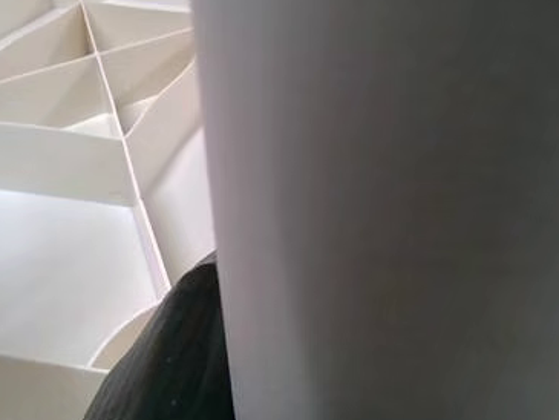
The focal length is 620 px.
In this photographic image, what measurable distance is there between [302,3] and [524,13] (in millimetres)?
15

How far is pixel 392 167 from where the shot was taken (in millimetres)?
45

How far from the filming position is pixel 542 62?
39 mm

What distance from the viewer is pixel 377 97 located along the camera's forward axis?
43 millimetres

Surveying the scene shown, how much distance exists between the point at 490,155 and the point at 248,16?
2.1 centimetres

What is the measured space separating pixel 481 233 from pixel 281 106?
0.72 inches

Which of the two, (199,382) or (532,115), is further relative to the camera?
(199,382)

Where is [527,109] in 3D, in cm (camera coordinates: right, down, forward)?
(1.7, -0.7, 4.1)

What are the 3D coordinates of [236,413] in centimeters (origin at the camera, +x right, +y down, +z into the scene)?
(-0.4, 2.0, 6.2)

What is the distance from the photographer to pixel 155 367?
6.3 centimetres

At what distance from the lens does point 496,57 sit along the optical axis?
0.129ft

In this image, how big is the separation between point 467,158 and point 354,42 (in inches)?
0.45

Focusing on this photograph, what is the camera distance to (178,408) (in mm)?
59

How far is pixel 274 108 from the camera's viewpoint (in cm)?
4.8

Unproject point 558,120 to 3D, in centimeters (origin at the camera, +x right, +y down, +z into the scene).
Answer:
(1.9, -0.6, 4.1)

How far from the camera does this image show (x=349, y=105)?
0.04 meters

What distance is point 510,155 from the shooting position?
0.140 ft
